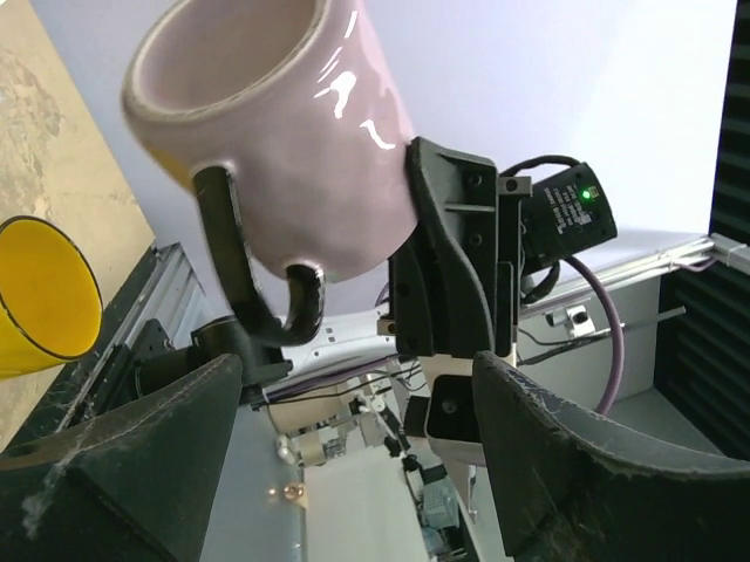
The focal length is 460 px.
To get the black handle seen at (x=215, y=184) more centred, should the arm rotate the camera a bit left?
Yes.
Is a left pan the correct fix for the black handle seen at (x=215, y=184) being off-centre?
Yes.
